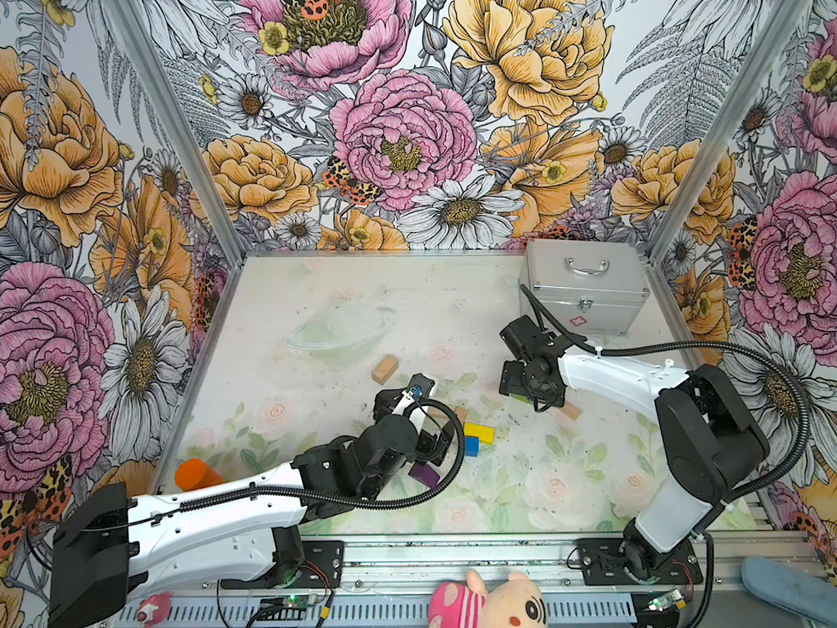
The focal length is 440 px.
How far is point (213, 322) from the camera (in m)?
1.149
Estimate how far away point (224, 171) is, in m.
1.066
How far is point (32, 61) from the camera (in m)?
0.625
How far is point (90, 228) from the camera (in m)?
0.732
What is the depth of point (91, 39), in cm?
74.2
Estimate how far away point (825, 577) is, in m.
0.749
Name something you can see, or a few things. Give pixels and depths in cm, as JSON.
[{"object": "blue grey cushion", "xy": [786, 586], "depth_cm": 71.0}, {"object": "aluminium front rail", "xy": [386, 580], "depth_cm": 74.4}, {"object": "pink plush pig toy", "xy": [514, 602], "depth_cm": 65.0}]
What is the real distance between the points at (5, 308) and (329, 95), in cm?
66.5
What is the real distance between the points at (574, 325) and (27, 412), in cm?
101.0
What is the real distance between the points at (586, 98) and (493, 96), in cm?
20.1
